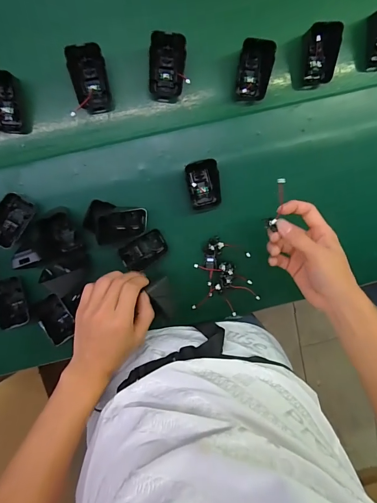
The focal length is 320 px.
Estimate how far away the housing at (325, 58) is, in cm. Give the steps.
Edges: (318, 22), (317, 86)
Real span ≈ 8.6 cm
Span in the image = √((318 - 317)² + (86 - 22)²) = 64 px
Distance from the camera = focal length × real span / span in the image = 320 × 8.6 / 64 = 43.0 cm
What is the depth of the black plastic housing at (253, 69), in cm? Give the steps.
Edges: (260, 38), (247, 102)
Real span ≈ 8.6 cm
Span in the image = √((260 - 247)² + (102 - 38)²) = 65 px
Distance from the camera = focal length × real span / span in the image = 320 × 8.6 / 65 = 42.3 cm
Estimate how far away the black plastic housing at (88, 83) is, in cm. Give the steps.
Edges: (82, 44), (96, 114)
Real span ≈ 9.1 cm
Span in the image = √((96 - 82)² + (114 - 44)²) = 71 px
Distance from the camera = focal length × real span / span in the image = 320 × 9.1 / 71 = 41.0 cm
